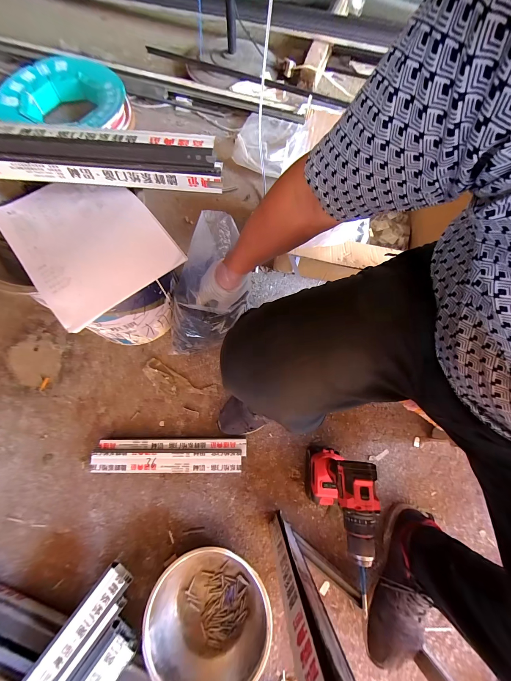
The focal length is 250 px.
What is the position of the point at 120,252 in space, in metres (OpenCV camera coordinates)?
(-0.215, -0.141, 0.401)

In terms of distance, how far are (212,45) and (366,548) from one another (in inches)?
69.61

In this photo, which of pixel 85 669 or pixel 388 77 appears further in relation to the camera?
pixel 85 669

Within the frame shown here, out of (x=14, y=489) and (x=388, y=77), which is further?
(x=14, y=489)

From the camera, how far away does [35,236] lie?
415mm

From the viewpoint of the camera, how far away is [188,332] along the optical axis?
630 millimetres

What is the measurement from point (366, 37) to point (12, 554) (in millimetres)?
2149

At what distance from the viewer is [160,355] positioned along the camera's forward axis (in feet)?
2.32

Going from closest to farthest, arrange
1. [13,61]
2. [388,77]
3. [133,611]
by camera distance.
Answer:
[388,77], [133,611], [13,61]

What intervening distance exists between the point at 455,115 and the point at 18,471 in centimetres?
93.9

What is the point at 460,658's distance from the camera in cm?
50.8

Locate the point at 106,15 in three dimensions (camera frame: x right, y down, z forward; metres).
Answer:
(-0.647, -1.415, 1.095)

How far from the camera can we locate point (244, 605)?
1.730 ft

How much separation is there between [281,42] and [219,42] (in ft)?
0.94

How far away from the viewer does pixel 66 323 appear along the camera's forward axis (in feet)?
1.22

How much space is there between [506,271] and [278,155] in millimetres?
959

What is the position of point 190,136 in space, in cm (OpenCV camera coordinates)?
(-10.1, -31.9, 39.3)

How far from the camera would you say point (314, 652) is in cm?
23.1

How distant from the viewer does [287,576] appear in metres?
0.36

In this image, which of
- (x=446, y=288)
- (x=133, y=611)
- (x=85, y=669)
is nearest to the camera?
(x=446, y=288)

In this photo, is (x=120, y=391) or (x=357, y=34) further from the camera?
(x=357, y=34)

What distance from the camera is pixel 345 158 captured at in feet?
0.73

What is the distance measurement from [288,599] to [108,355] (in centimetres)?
65.3
